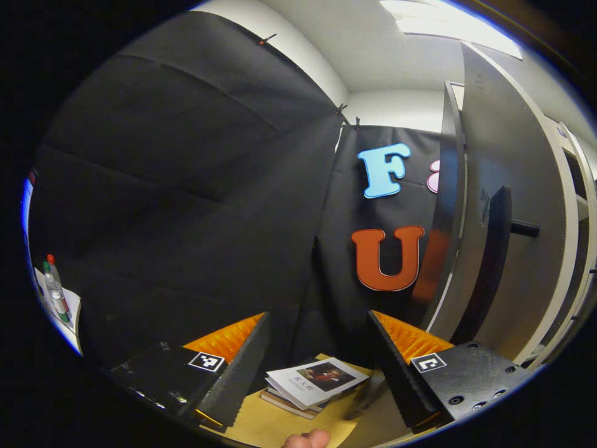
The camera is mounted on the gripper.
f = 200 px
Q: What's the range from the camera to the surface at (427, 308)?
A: Approx. 216 mm
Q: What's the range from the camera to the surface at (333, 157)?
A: Approx. 919 mm
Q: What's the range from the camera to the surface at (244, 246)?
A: Approx. 632 mm
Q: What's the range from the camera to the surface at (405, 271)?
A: Approx. 653 mm
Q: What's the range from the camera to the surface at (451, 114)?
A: Approx. 259 mm
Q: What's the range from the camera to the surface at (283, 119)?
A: Approx. 660 mm
